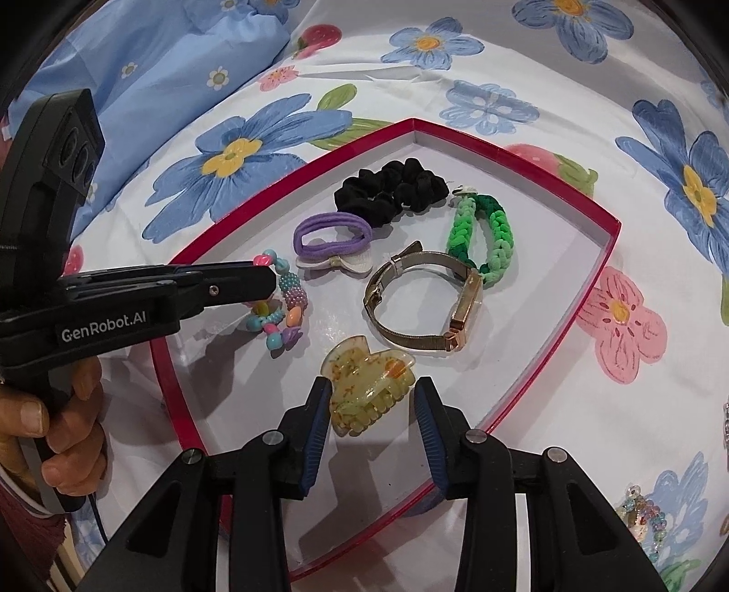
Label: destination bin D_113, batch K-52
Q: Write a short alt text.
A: A gripper reaches toward a translucent hair claw clip among small accessories in a shallow box.
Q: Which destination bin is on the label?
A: D_113
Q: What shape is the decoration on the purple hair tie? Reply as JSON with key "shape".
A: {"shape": "bow"}
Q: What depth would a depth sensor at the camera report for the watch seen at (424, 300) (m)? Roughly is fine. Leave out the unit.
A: 0.15
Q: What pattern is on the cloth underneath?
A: Flowers, mostly blue
